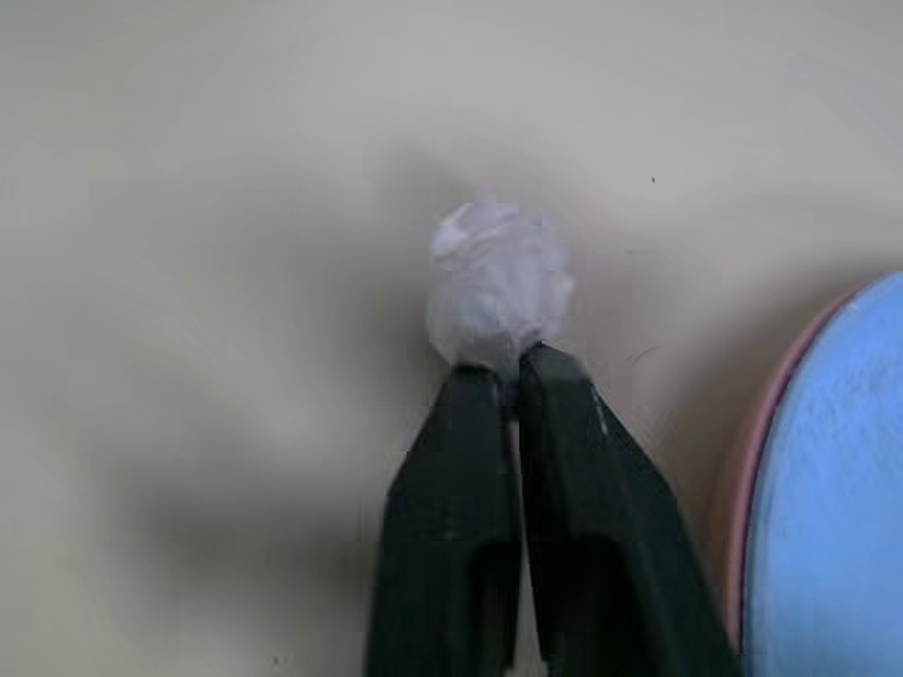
For a two-finger grasp, how wide is the small white wad?
Answer: 0.025 m.
What's the depth of the small white wad in this frame?
Answer: 0.089 m.
